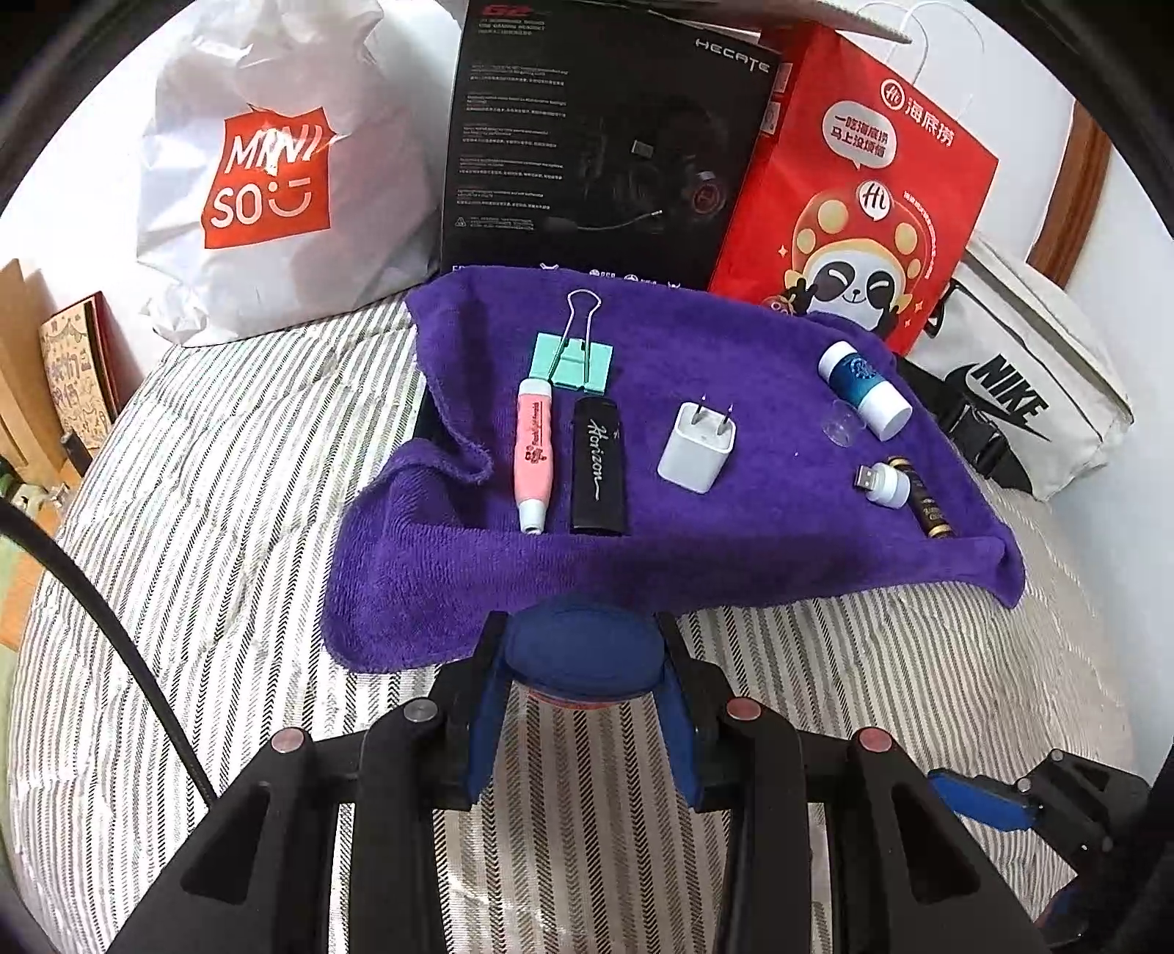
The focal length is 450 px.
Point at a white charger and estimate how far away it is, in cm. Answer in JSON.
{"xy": [703, 435], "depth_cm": 18.8}
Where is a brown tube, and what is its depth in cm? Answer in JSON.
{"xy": [927, 511], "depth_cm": 22.0}
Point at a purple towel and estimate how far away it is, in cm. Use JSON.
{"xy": [434, 551], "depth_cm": 13.0}
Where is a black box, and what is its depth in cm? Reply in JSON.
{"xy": [605, 130], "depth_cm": 21.7}
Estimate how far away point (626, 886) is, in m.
0.105
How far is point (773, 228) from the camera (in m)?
0.263
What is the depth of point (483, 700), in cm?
8.4
